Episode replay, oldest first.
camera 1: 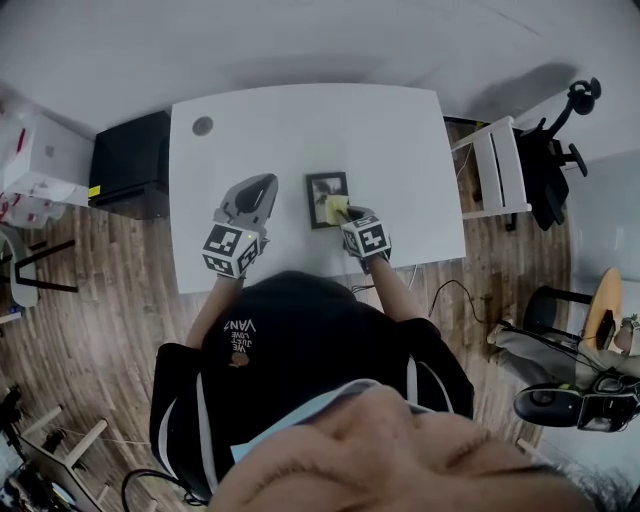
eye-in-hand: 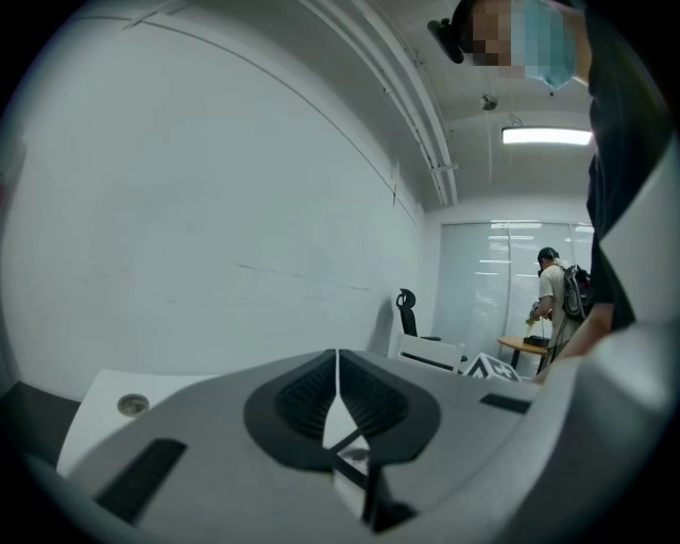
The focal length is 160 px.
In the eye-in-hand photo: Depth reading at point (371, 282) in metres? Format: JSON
{"estimate_m": 1.32}
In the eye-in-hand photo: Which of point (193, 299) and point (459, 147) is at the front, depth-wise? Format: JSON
{"estimate": "point (193, 299)"}
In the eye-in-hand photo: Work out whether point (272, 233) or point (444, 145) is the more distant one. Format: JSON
{"estimate": "point (444, 145)"}
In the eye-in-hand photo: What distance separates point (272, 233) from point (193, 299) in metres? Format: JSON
{"estimate_m": 0.43}
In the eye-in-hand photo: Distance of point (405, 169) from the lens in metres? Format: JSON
{"estimate_m": 1.99}
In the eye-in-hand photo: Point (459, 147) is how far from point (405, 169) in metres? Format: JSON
{"estimate_m": 1.29}
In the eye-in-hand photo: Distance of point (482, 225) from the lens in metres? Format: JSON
{"estimate_m": 2.00}
